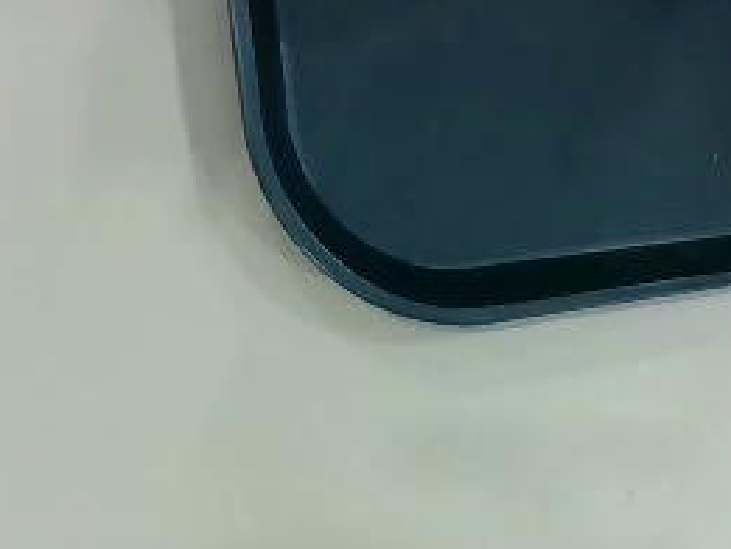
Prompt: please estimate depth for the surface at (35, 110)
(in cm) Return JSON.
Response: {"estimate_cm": 25.2}

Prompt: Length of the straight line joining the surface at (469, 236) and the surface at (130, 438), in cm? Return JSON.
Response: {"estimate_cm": 10.8}

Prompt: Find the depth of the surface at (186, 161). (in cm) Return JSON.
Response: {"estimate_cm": 26.5}

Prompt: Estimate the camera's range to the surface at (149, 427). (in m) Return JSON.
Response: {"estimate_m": 0.265}

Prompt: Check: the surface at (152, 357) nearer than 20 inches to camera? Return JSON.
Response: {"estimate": true}

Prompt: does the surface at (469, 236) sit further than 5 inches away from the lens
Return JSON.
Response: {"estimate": true}

